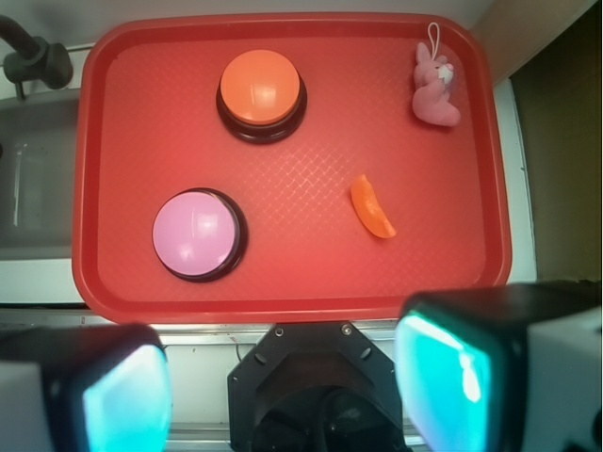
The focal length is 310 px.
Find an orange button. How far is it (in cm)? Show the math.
Pixel: (260, 88)
Edges: (221, 81), (300, 94)
Size in pixels = sqrt((300 - 221)**2 + (94 - 81)**2) = 80 px
Real size ~ 7.1 cm
Depth = focal length * real size / size in pixels = 310 * 7.1 / 80 = 27.5 cm
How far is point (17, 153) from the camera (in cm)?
30.4
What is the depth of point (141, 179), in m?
0.298
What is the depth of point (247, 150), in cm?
30.2
